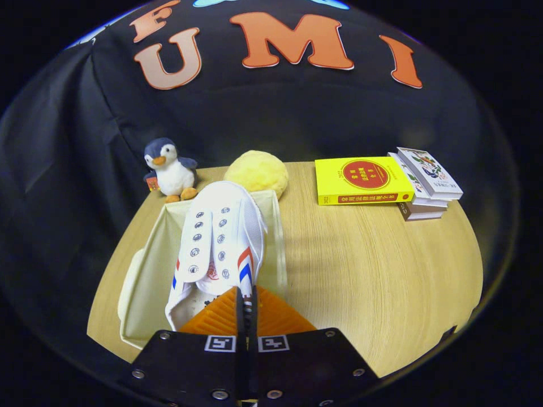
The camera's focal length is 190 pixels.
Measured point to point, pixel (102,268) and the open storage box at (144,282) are 33.8 inches apart.
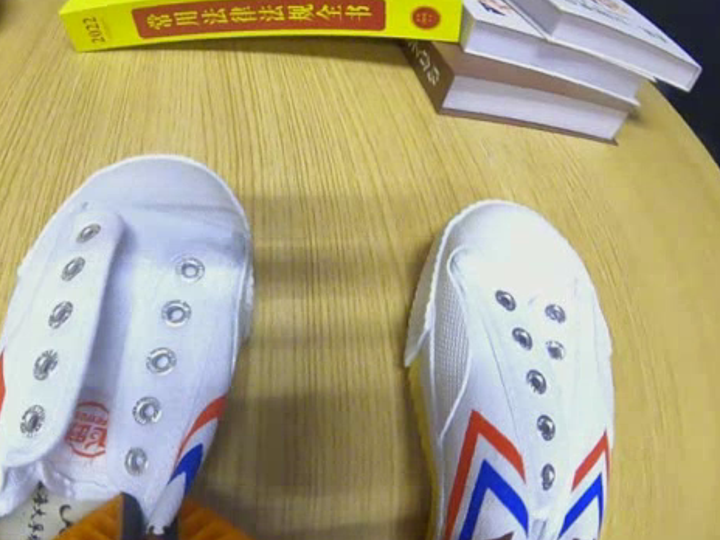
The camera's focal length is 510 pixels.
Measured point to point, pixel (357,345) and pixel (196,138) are 5.7 inches apart.
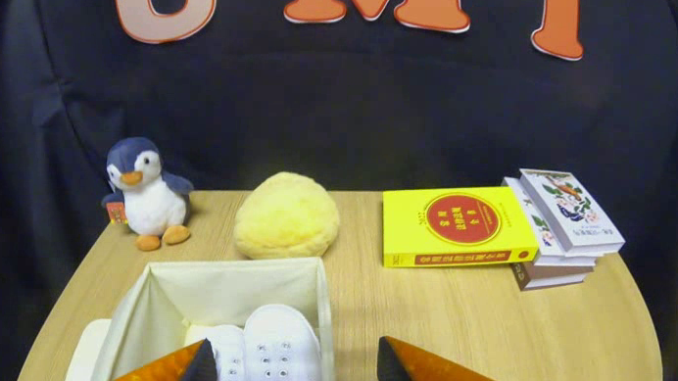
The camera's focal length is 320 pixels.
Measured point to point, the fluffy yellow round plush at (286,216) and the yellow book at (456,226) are 11.0 inches apart.
